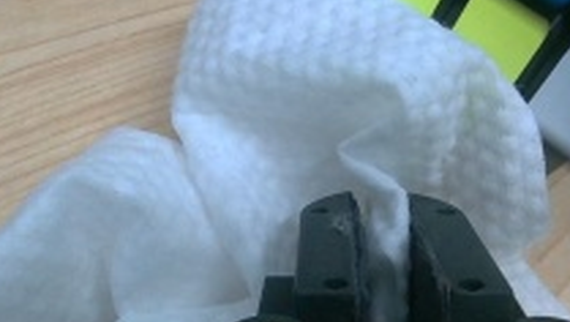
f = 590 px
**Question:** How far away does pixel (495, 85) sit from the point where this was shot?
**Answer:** 96 mm

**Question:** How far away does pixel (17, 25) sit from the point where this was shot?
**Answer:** 142 mm

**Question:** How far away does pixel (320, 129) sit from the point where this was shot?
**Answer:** 99 mm

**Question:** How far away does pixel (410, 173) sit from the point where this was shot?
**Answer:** 95 mm

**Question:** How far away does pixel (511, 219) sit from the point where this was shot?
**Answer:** 96 mm

